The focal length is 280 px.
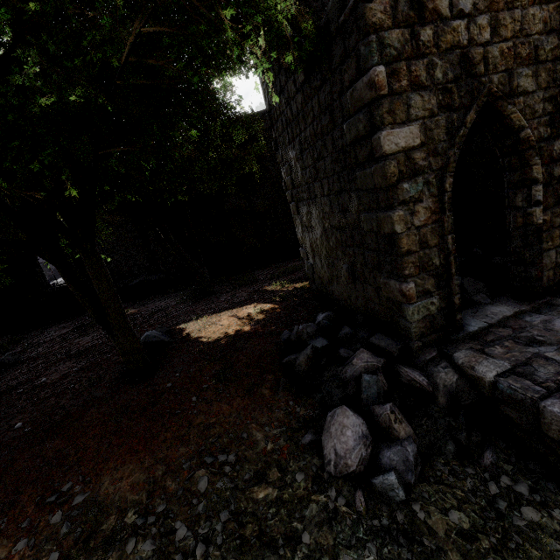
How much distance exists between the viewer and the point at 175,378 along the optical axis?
21.2 ft

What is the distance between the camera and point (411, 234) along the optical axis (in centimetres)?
477

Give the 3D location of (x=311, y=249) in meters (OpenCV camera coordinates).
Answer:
(1.06, -1.00, 9.30)

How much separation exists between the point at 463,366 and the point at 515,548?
2256 millimetres

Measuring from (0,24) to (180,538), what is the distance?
7.33 m

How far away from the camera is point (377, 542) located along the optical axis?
3453mm

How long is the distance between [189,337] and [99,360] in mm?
2751

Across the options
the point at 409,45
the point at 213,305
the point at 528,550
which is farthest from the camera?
the point at 213,305

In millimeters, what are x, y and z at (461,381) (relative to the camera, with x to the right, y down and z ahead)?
(3024, 1683, 4664)

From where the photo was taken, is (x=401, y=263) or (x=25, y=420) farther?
(x=25, y=420)

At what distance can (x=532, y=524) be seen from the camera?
3.43 metres

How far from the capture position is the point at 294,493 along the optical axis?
13.3 feet

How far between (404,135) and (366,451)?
488 centimetres

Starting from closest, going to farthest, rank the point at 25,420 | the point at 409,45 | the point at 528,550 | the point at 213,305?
1. the point at 528,550
2. the point at 409,45
3. the point at 25,420
4. the point at 213,305

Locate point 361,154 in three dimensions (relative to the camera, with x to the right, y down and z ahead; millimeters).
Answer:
(1458, -2237, 4988)

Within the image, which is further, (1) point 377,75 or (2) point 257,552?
(1) point 377,75

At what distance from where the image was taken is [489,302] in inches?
239

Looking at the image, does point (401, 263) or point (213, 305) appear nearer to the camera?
point (401, 263)

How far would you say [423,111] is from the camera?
14.4 ft

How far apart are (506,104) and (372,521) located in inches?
261

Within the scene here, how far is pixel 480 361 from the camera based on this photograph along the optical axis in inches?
183

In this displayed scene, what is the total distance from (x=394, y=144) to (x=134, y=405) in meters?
6.85

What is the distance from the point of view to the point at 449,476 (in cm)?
399
